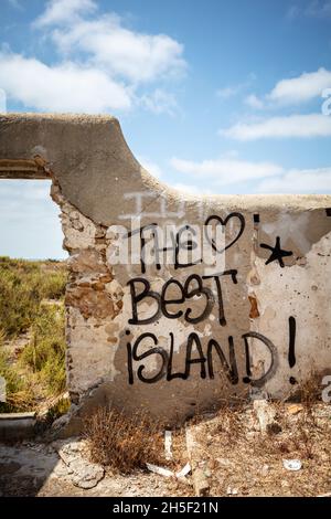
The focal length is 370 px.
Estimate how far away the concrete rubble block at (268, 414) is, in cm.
347.1
